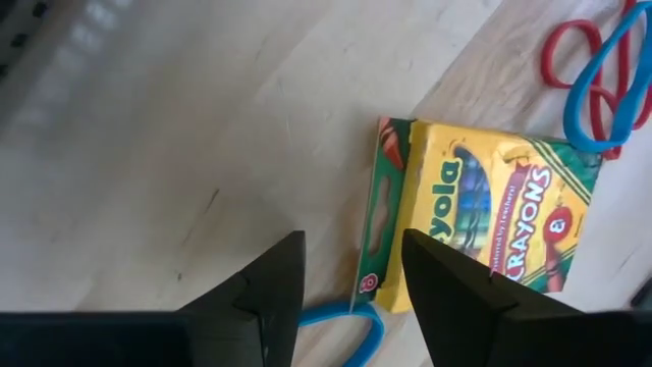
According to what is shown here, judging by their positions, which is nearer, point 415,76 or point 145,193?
point 145,193

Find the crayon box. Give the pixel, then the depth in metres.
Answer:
(479, 229), 0.125 metres

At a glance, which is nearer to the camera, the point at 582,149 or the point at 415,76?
the point at 415,76

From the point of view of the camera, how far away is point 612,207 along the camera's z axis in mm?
178

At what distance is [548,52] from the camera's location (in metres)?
0.13

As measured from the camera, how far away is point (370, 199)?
0.11m

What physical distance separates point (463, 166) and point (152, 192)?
0.10 metres

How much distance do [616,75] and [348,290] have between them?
0.508 feet

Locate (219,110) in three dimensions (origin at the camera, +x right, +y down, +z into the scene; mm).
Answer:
(-30, -21, 91)

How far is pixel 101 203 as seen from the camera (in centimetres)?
8.6

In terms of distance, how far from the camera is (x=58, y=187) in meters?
0.08

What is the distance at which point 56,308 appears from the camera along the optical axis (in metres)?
0.09

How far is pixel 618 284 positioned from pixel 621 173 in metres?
0.08

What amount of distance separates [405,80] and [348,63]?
0.071 feet

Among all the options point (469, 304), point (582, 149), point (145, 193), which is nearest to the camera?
point (469, 304)

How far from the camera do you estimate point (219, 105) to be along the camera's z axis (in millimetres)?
91

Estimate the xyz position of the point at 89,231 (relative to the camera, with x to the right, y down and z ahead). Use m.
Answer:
(-0.063, 0.012, 0.087)

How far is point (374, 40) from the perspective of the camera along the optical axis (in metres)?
0.10
